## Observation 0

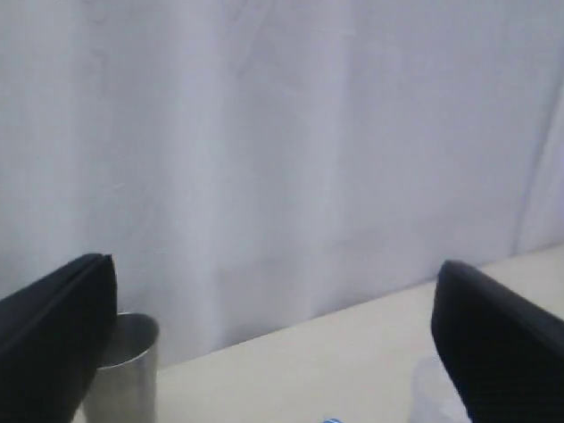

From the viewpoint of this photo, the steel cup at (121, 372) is 43 cm away.
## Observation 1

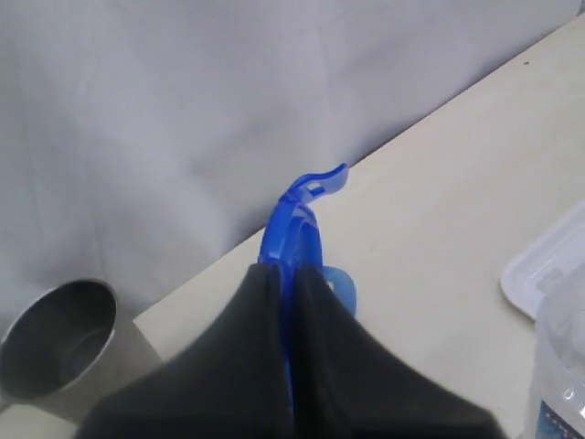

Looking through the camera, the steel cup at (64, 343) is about 35 cm away.
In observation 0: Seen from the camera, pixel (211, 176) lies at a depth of 57 cm.
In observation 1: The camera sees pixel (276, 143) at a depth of 49 cm.
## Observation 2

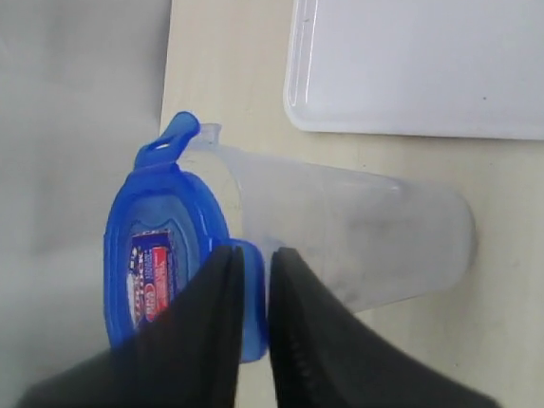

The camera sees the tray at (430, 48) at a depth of 28 cm.
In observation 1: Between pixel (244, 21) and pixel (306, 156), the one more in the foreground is pixel (244, 21).
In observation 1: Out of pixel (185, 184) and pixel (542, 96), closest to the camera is pixel (185, 184).
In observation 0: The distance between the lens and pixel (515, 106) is 78 cm.
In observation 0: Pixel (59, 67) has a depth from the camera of 45 cm.
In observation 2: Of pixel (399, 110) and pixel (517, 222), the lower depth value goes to pixel (517, 222).
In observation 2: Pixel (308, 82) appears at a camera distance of 35 cm.
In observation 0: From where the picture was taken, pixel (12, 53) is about 43 cm away.
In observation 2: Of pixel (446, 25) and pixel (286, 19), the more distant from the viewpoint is pixel (286, 19).
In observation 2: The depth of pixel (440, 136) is 27 cm.
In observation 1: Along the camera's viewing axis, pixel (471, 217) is 46 cm out.
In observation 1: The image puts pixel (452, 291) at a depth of 41 cm.
